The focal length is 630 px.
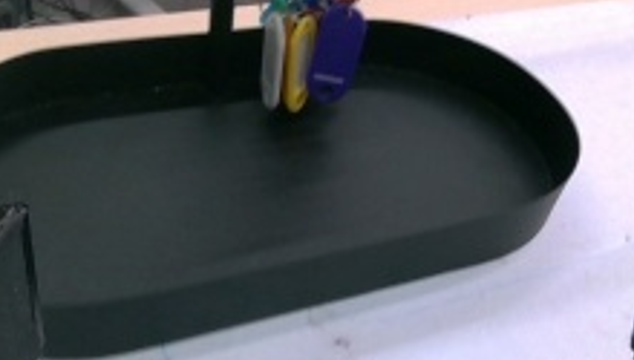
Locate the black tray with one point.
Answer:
(99, 283)

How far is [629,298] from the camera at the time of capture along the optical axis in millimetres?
262

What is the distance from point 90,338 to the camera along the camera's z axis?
19.8 centimetres

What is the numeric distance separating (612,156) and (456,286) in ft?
0.454

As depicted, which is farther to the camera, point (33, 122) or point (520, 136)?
point (520, 136)

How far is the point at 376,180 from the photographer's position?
295 mm

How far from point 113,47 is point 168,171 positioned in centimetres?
7.2

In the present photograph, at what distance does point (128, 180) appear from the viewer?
27.2 centimetres

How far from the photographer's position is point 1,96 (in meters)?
0.279

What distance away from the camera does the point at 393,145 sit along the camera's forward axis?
317 mm

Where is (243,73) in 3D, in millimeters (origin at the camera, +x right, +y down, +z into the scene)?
(-40, -57, 338)

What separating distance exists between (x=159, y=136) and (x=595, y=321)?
0.204 metres

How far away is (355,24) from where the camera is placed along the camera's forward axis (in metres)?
0.290

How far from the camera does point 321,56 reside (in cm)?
29.7

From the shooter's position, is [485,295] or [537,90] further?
[537,90]

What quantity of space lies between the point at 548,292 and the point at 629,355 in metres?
0.036

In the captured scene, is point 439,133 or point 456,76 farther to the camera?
point 456,76

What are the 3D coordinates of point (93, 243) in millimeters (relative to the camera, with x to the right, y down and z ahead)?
(-89, 25, 242)
